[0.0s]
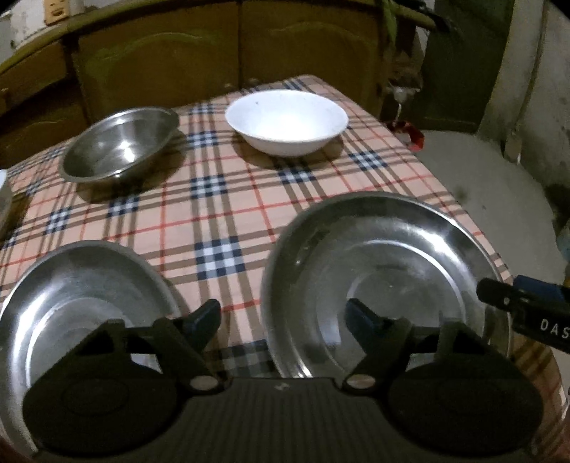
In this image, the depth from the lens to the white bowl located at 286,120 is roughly 35.2 cm.
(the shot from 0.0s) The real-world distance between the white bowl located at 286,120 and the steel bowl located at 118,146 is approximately 24.9 cm.
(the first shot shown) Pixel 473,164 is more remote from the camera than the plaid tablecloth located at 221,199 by 100.0 cm.
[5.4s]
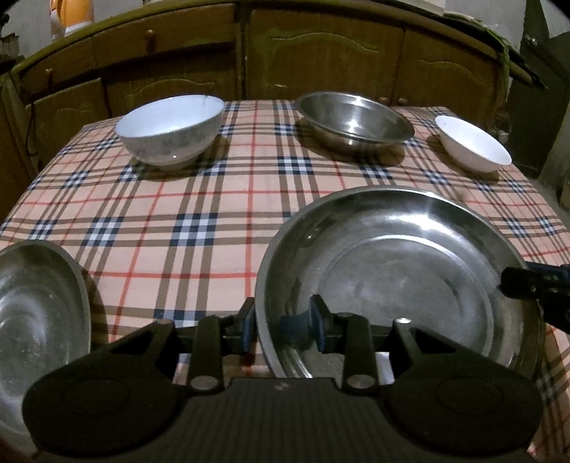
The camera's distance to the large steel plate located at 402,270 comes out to 19.9 cm.
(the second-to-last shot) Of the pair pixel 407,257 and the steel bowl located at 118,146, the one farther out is the steel bowl located at 118,146.
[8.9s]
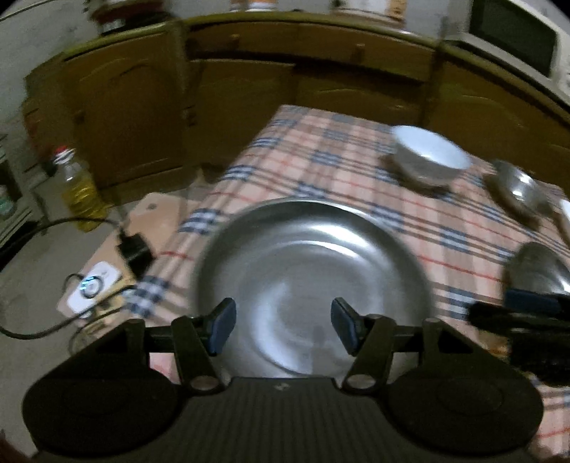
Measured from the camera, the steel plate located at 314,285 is 24.1 cm away.
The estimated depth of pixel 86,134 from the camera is 69.7 cm.
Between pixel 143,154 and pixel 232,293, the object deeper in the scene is pixel 143,154.
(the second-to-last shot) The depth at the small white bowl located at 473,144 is 37.6 cm.
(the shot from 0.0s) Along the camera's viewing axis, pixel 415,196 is 27.8 cm out.
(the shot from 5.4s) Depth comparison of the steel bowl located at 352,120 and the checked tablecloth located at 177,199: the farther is the steel bowl.
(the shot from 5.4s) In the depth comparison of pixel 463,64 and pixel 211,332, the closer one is pixel 211,332.
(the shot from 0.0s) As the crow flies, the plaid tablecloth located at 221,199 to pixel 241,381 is 23.2 cm.
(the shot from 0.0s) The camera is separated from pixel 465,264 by 20.4 cm.
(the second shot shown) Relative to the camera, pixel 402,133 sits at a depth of 32.2 cm.
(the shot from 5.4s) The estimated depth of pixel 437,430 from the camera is 3.8 cm.
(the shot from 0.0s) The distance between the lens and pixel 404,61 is 68.4 cm.
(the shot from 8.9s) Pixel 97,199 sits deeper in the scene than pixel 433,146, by 47.3 cm.
